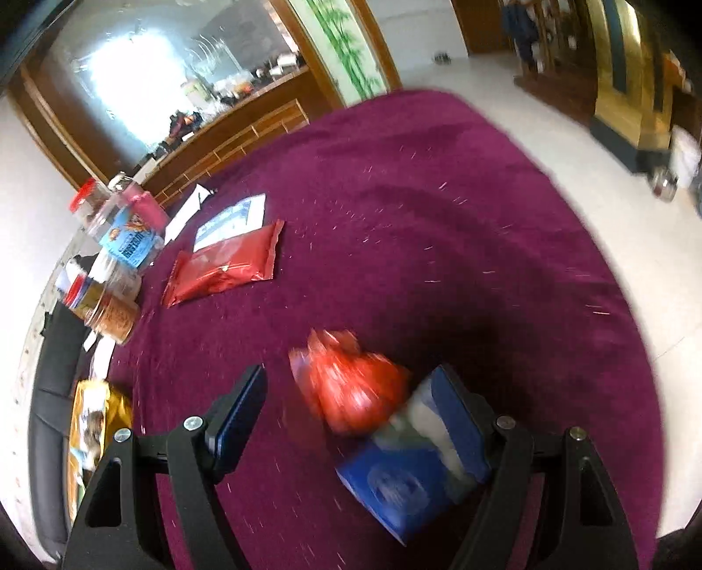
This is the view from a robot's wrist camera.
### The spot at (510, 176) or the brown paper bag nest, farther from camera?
no brown paper bag nest in this image

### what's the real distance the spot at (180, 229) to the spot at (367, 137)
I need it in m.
0.382 m

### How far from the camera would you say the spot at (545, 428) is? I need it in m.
0.103 m

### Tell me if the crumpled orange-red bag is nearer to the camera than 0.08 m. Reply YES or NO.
NO

